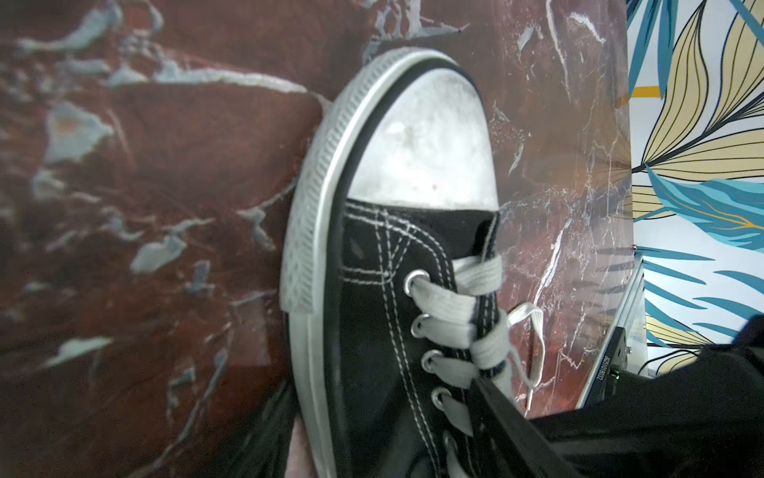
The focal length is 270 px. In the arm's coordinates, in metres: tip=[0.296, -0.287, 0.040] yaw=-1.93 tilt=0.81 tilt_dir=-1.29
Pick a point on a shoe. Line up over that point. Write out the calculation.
Shoe: pixel (391, 269)
Spot straight below the gripper: (381, 389)
Gap right in the image ≈ -0.002 m
Gap up in the image ≈ 0.041 m
Image right, in the arm's axes = (cos(yaw), sin(yaw)) = (cos(-1.93), sin(-1.93)) = (-0.352, -0.936)
Image up, in the arm's axes = (-sin(yaw), cos(yaw)) = (0.936, -0.352)
Move = gap right · image right + gap up · image up = -0.002 · (-0.352, -0.936) + 0.041 · (0.936, -0.352) = (0.039, -0.013) m
Goal = tip + move = (0.296, -0.287) + (0.039, -0.013) = (0.335, -0.300) m
Distance to move = √(0.039² + (-0.013)²) = 0.041 m
Lined up before moving (within 0.02 m)? 0.041 ≥ 0.02, so no
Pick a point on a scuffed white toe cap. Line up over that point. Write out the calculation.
Scuffed white toe cap: pixel (425, 166)
Spot straight below the gripper: (381, 389)
Gap right in the image ≈ 0.008 m
Gap up in the image ≈ 0.072 m
Image right, in the arm's axes = (cos(yaw), sin(yaw)) = (cos(-1.93), sin(-1.93)) = (-0.352, -0.936)
Image up, in the arm's axes = (-sin(yaw), cos(yaw)) = (0.936, -0.352)
Move = gap right · image right + gap up · image up = 0.008 · (-0.352, -0.936) + 0.072 · (0.936, -0.352) = (0.065, -0.033) m
Goal = tip + move = (0.296, -0.287) + (0.065, -0.033) = (0.361, -0.320) m
Distance to move = √(0.065² + (-0.033)²) = 0.073 m
Lined up before moving (within 0.02 m)? 0.073 ≥ 0.02, so no
